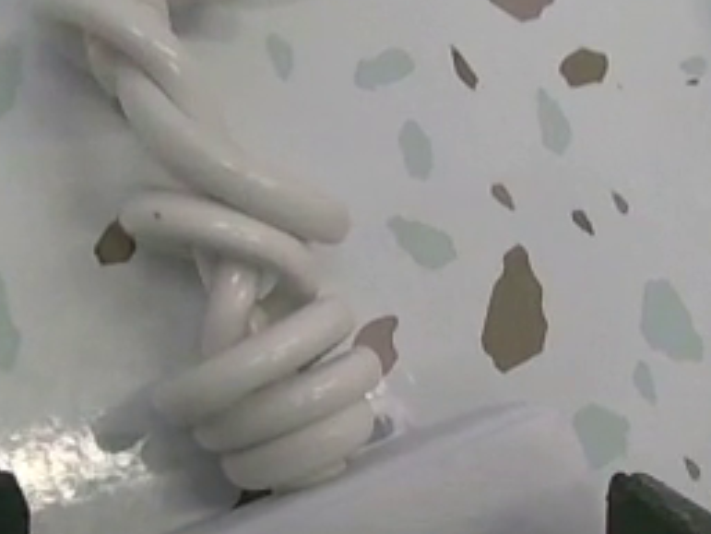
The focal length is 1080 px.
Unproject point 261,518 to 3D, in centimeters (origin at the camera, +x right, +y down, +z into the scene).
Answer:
(-1.2, 3.3, 14.2)

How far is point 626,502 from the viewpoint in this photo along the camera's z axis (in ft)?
0.445

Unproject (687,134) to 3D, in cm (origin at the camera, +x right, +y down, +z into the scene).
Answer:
(7.4, -3.0, 24.1)

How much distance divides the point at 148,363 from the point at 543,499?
65mm

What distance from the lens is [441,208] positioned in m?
0.206

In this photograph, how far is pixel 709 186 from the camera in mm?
240

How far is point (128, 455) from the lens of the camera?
166 millimetres

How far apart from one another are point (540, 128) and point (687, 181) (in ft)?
0.130

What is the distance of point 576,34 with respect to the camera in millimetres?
234

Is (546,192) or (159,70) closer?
(159,70)

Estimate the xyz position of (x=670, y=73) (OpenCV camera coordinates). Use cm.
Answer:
(7.1, -4.4, 24.4)

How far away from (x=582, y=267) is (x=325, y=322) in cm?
8.0

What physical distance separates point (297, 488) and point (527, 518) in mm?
34

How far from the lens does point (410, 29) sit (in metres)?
0.213

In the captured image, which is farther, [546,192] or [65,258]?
[546,192]

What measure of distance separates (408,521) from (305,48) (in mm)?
93

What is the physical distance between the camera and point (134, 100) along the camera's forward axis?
0.157 metres

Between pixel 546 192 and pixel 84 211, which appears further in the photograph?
pixel 546 192

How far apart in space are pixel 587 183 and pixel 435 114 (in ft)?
0.123

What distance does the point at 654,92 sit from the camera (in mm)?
240

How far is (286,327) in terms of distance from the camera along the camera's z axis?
155 millimetres
